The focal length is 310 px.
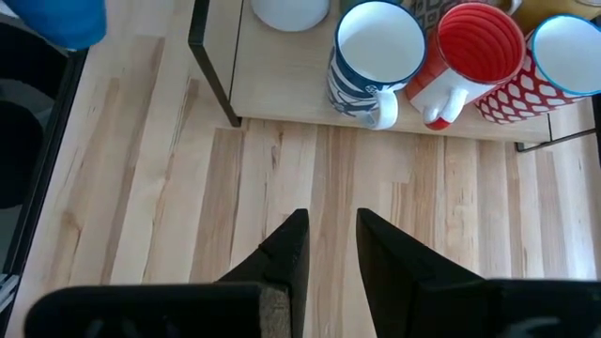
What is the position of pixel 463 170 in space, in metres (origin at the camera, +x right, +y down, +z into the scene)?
(0.213, 0.000, 0.413)

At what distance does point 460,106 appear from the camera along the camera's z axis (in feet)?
0.943

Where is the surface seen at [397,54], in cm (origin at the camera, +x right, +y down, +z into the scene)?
(8.1, -10.2, 27.0)

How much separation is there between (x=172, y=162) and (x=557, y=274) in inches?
20.08

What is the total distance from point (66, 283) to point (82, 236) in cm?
5.2

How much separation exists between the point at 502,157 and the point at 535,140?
4.6 centimetres

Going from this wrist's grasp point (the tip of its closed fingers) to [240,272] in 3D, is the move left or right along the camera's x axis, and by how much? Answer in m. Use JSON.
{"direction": "left", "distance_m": 0.024}

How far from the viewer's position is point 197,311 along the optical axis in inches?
1.41

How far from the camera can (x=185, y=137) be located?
38.9 cm

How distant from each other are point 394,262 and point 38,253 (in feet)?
1.404

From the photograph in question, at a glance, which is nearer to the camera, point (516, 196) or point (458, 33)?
point (458, 33)

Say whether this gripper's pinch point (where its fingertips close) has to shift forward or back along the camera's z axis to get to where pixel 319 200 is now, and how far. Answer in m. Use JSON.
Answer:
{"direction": "forward", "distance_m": 0.278}

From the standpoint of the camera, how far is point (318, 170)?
0.396 meters

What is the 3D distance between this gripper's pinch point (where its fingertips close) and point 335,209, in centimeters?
28.0

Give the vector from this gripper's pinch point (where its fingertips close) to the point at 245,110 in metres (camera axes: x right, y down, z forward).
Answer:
(-0.081, -0.088, 0.249)

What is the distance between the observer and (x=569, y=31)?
0.968 ft

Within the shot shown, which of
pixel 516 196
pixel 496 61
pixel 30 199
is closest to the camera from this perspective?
pixel 496 61

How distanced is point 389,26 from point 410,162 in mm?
191

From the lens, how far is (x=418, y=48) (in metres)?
0.267

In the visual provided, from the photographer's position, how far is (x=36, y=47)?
27.70 inches

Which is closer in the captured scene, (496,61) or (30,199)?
(496,61)

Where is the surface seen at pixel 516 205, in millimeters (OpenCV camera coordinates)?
(282, 47, 408)

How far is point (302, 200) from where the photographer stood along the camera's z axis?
1.264 ft

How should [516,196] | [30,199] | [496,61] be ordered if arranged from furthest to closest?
[516,196] > [30,199] > [496,61]

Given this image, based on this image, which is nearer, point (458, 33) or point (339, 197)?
point (458, 33)

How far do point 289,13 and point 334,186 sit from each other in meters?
0.213

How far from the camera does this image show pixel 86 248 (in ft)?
1.144
